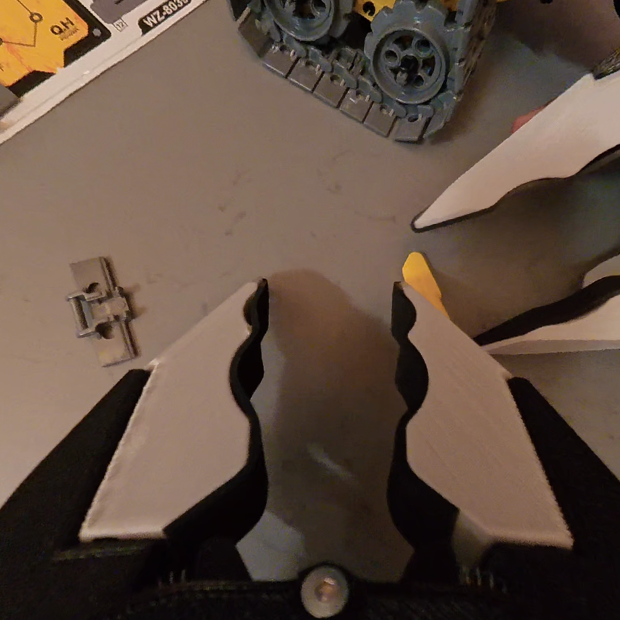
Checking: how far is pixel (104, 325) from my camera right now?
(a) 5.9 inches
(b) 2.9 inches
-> (a) 5.9 inches
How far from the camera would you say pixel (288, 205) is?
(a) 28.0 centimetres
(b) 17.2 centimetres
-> (b) 17.2 centimetres
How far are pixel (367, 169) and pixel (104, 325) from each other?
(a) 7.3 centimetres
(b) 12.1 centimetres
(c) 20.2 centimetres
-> (b) 12.1 centimetres
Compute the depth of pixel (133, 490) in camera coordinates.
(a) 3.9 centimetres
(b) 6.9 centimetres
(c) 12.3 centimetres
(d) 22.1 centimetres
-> (b) 6.9 centimetres
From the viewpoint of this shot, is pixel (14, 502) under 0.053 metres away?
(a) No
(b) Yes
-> (a) No
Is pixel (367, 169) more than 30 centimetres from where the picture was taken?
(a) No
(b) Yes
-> (a) No
